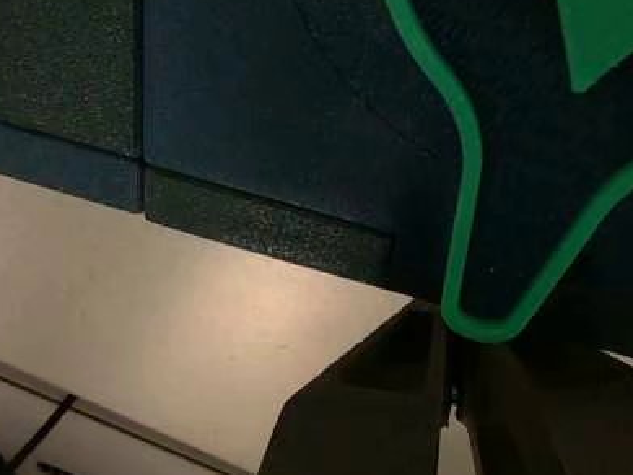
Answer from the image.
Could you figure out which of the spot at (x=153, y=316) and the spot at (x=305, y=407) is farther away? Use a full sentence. Comparing how far the spot at (x=153, y=316) and the spot at (x=305, y=407) are from the camera, the farther is the spot at (x=153, y=316).
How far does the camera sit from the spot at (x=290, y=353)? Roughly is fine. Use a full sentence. The distance from the camera to the spot at (x=290, y=353) is 10 inches.
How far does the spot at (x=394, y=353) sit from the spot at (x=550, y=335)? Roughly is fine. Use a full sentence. The Euclidean distance from the spot at (x=550, y=335) to the spot at (x=394, y=353) measures 1 inch.
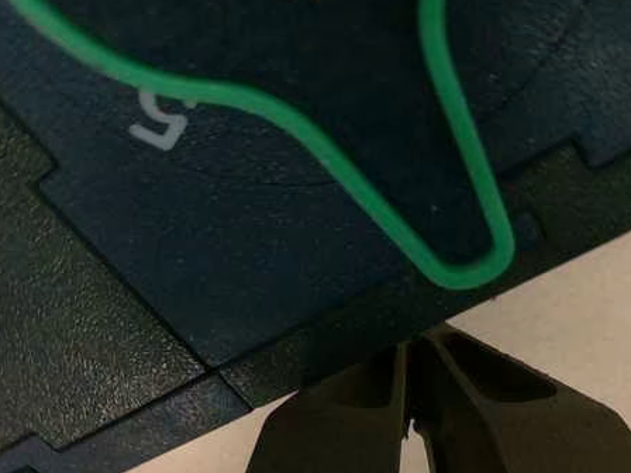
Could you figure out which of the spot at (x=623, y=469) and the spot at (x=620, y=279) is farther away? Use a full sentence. Comparing how far the spot at (x=623, y=469) and the spot at (x=620, y=279) are from the camera, the farther is the spot at (x=620, y=279).
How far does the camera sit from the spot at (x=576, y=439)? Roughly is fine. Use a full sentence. The distance from the camera to the spot at (x=576, y=439) is 3 inches.
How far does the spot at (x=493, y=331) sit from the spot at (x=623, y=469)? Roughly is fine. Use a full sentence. The Euclidean distance from the spot at (x=623, y=469) to the spot at (x=493, y=331) measures 5 inches.
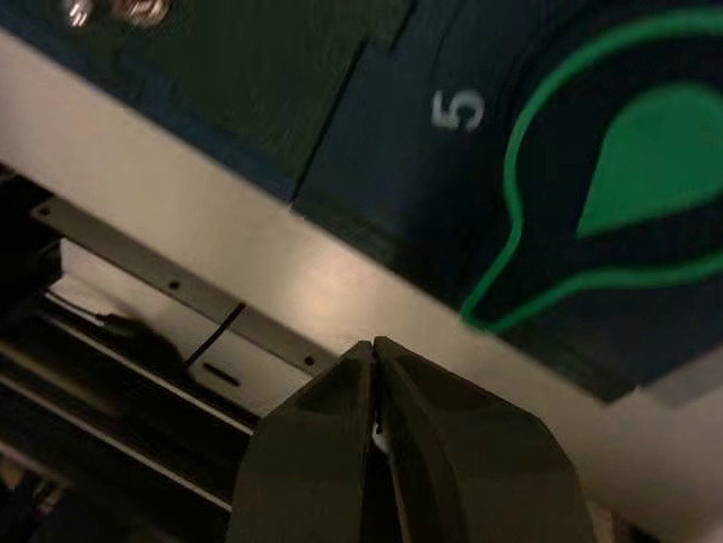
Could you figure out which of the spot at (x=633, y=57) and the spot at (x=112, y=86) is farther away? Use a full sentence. Comparing how far the spot at (x=633, y=57) and the spot at (x=112, y=86) are from the camera, the farther is the spot at (x=112, y=86).
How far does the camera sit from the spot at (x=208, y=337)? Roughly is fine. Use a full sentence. The distance from the camera to the spot at (x=208, y=337) is 19 inches.
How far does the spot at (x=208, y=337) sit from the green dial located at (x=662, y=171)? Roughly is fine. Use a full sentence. The Euclidean distance from the green dial located at (x=662, y=171) to the spot at (x=208, y=337) measures 18 inches.
